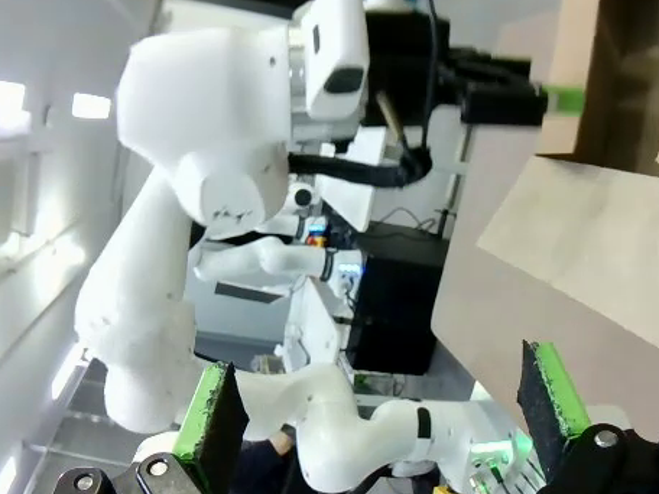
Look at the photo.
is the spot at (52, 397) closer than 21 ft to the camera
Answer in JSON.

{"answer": true}

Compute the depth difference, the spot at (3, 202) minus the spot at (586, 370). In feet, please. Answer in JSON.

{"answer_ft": 5.4}

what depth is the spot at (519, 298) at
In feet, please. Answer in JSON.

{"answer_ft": 2.4}

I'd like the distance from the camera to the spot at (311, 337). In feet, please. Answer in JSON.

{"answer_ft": 7.1}

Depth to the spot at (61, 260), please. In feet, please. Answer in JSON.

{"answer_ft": 10.3}

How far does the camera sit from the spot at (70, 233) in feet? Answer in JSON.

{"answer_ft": 10.7}

